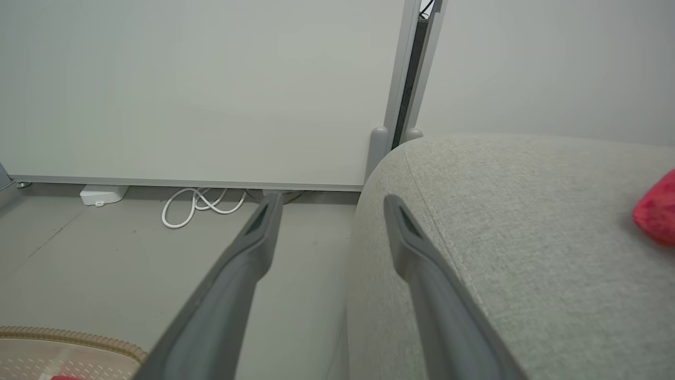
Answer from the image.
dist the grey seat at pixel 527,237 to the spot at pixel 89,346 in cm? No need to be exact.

42 centimetres

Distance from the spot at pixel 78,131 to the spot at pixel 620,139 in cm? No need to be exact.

130 centimetres

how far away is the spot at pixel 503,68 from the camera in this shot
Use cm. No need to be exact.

52 centimetres

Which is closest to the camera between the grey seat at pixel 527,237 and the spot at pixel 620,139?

the grey seat at pixel 527,237

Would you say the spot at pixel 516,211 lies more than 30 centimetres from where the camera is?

no

